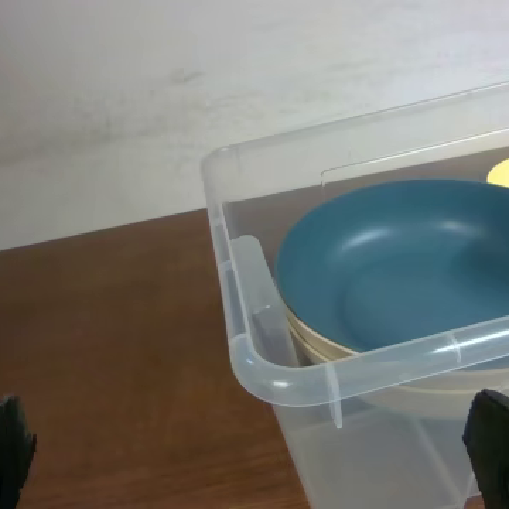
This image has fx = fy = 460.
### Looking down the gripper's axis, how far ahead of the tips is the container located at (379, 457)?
112mm

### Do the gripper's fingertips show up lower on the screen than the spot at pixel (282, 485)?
no

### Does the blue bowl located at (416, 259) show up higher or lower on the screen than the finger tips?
higher

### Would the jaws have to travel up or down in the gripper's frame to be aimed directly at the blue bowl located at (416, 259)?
down

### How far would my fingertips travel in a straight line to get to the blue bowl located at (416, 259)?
309mm

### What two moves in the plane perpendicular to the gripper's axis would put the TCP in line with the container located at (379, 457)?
right by 72mm, then down by 145mm

